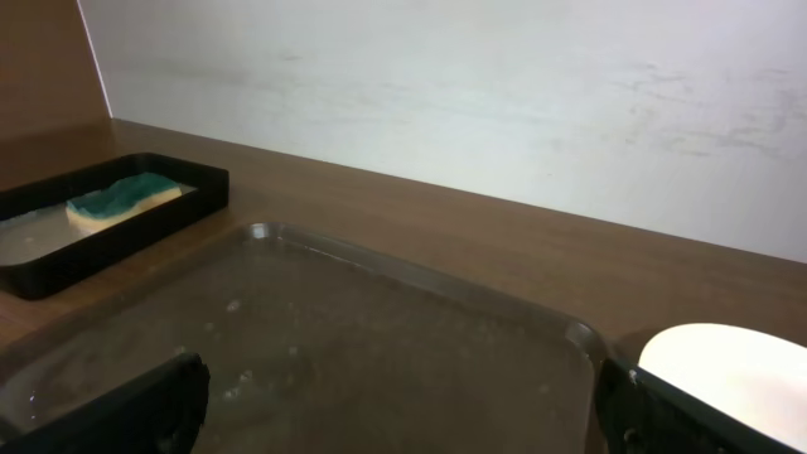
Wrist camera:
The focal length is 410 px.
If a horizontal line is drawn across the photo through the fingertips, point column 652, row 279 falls above it.
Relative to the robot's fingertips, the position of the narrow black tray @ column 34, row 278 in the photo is higher.
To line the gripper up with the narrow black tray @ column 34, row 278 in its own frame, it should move 331 mm to the left and 124 mm down.
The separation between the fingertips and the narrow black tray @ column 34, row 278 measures 426 mm.
